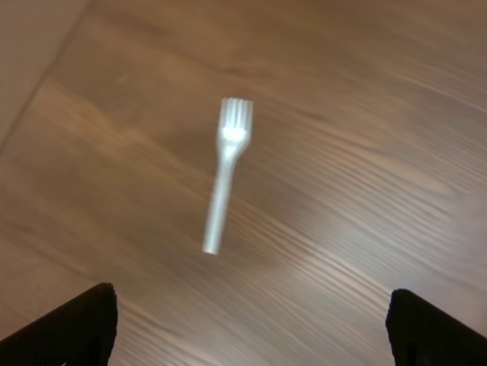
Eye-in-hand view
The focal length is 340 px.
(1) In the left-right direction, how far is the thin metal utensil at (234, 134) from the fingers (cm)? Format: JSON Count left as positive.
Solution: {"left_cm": 2.2}
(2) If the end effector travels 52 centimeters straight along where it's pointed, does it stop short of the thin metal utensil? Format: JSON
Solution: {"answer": false}
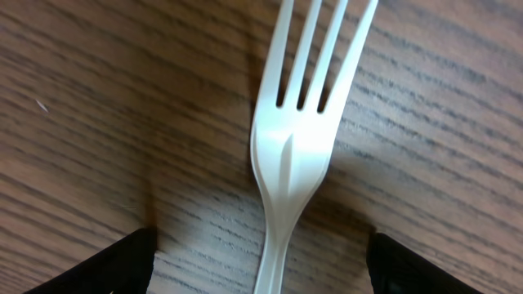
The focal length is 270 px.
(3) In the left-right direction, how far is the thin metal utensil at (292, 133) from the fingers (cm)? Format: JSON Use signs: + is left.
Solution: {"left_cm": -1.1}
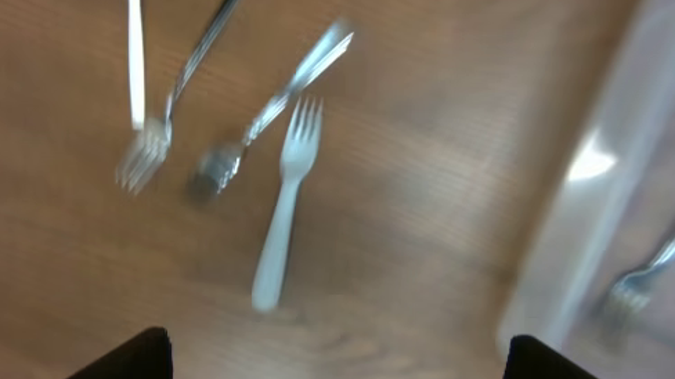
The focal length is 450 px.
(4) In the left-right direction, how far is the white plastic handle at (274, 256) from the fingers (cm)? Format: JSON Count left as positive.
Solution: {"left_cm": 5.1}
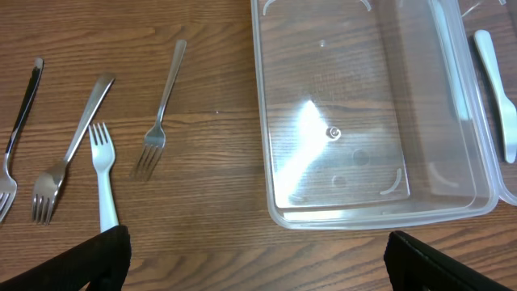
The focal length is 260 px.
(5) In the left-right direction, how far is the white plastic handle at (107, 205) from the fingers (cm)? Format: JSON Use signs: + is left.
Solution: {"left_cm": 16.6}
